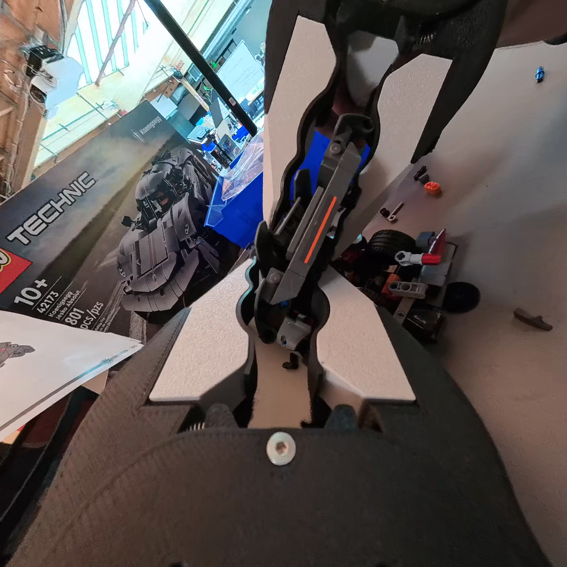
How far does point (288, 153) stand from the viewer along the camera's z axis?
4.95 inches

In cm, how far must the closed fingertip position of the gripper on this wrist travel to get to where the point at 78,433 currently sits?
11.9

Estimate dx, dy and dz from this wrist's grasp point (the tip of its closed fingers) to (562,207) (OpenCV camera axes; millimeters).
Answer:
(186, -35, 7)

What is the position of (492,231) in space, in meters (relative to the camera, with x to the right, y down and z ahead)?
(0.157, -0.039, 0.179)

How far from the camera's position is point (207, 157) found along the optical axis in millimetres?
2743

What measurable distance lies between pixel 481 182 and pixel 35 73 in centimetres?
498.4

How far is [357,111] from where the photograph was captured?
0.15m

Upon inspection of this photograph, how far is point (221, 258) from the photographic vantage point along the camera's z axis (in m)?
0.43

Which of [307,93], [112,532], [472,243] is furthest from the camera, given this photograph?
[472,243]

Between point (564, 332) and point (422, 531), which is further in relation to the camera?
point (564, 332)

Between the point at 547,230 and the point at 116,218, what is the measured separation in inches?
16.46

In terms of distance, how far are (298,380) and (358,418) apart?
0.533ft

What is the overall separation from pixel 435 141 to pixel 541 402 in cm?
14.1

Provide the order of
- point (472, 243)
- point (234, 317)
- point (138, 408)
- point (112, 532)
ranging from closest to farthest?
point (112, 532) → point (138, 408) → point (234, 317) → point (472, 243)

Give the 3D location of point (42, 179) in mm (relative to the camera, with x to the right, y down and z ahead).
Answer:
(-261, -112, 258)

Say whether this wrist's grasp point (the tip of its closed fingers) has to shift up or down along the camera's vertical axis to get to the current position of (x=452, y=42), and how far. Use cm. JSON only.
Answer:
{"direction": "up", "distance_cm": 8.5}

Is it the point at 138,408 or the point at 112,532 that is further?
the point at 138,408

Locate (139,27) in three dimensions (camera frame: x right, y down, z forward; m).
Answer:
(-2.772, -4.918, 4.572)

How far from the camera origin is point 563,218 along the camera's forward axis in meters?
0.15

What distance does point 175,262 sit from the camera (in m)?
0.35

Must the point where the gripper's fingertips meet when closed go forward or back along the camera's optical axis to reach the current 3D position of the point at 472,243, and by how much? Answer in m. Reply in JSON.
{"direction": "forward", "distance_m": 0.032}

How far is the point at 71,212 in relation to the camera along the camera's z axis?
269 mm

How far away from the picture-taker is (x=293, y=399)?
0.691 feet

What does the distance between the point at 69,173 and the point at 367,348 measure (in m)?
0.38

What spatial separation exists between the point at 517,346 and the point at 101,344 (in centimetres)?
25.9

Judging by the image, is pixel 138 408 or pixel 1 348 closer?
pixel 138 408

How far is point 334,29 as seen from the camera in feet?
0.36
